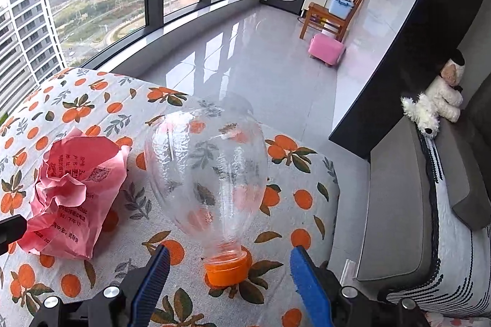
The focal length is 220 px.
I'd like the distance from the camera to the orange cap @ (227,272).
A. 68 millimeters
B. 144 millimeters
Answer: B
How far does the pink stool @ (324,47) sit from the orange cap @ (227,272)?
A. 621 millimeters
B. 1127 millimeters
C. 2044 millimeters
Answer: C
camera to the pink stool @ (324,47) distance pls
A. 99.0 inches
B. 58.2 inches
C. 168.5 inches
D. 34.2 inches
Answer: B
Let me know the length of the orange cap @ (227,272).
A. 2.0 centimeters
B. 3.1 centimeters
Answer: B
